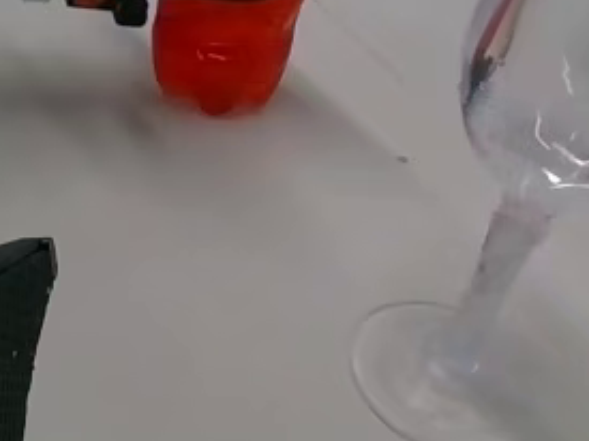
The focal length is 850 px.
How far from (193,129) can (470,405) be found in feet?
0.57

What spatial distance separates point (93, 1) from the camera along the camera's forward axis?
0.35m

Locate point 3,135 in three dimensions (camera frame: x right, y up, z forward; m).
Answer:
(-0.120, 0.035, 0.345)

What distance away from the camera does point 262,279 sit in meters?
0.32

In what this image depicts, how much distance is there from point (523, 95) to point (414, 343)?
123 millimetres

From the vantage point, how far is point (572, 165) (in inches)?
8.58

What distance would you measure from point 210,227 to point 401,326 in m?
0.08

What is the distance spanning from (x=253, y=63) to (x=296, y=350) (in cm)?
15.3

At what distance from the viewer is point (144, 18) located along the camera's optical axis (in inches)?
14.53

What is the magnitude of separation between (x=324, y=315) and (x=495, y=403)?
6.5 cm

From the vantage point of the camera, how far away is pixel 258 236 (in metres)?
0.34

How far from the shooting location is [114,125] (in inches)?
14.69

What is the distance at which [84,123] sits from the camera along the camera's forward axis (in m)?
0.37

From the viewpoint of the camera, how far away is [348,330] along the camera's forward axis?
30.7 cm

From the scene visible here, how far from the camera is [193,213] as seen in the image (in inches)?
13.29

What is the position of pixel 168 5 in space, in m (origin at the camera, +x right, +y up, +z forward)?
(-0.056, 0.095, 0.372)

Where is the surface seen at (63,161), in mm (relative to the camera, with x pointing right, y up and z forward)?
(-94, 24, 341)
